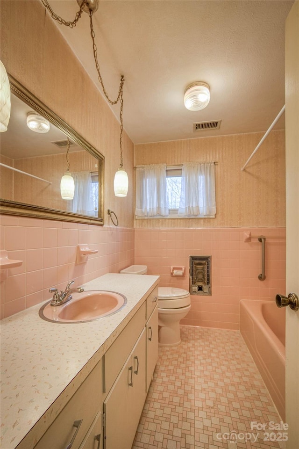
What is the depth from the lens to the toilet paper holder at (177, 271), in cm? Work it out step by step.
Opposite edges: (170, 271), (184, 271)
Physical size across the view ≈ 18.7 cm
Size in pixels = 184 - 170 = 14 px
Focal length ≈ 180 px
Depth = focal length · physical size / size in pixels = 180 · 18.7 / 14 = 240.4 cm
